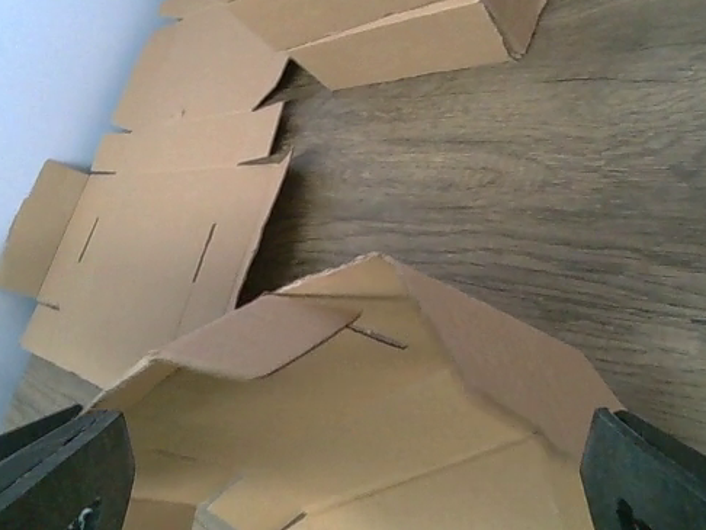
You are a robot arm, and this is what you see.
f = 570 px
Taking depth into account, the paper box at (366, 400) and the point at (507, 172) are 0.18 metres apart.
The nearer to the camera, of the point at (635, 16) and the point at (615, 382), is the point at (615, 382).
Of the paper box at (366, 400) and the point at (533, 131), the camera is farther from the point at (533, 131).
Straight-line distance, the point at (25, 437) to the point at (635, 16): 0.38 metres.
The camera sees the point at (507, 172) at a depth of 0.36 metres.
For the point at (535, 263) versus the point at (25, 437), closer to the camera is the point at (25, 437).
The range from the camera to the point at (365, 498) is 0.32 metres.
